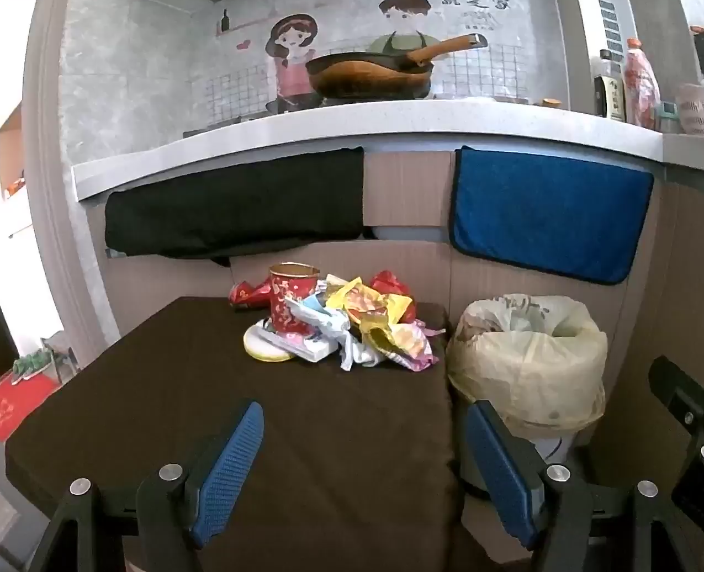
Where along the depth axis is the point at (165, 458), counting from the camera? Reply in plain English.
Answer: 29.0 cm from the camera.
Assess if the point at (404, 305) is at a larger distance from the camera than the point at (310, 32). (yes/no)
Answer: No
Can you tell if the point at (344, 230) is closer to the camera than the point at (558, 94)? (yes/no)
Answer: Yes
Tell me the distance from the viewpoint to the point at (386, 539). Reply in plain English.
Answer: I'd say 21.1 cm.
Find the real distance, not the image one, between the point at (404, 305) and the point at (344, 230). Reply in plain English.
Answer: My estimate is 19.5 cm.
